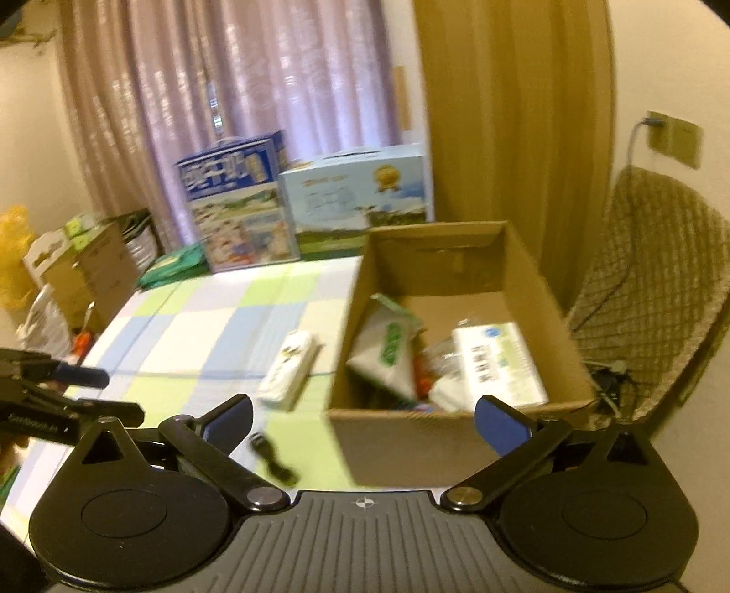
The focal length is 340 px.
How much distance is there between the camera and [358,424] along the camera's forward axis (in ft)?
0.809

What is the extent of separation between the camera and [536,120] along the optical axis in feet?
2.021

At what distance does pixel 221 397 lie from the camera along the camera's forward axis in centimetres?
44.9

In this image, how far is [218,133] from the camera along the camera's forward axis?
1334mm

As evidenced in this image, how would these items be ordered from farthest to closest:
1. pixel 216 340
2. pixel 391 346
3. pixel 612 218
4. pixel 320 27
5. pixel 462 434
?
pixel 320 27 > pixel 612 218 > pixel 216 340 > pixel 391 346 > pixel 462 434

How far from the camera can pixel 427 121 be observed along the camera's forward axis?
645 millimetres

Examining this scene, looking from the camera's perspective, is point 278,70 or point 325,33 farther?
point 278,70

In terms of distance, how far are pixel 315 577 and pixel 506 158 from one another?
2.724 ft

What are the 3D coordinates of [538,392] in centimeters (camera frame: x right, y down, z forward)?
(16.1, 7.1, 28.1)

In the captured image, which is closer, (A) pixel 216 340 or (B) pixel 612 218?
(A) pixel 216 340

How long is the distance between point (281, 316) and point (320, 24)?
1338 mm

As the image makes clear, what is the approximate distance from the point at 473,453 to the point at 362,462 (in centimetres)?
9.9

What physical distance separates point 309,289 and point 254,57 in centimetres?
128.3

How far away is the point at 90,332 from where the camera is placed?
3.423 ft

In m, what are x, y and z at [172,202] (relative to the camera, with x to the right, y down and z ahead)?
(-1.019, -0.601, 1.544)

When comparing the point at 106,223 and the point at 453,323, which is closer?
the point at 453,323

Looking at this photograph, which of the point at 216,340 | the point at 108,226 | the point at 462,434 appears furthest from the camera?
the point at 108,226

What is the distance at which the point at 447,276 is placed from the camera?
52.9 cm

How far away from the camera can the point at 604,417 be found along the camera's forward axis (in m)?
0.583

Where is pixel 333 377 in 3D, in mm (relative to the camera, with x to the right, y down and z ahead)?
(-25, 51, 279)

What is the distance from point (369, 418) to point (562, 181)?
792 millimetres

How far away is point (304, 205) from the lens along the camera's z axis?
64.2 cm

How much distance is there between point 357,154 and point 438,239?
277 mm
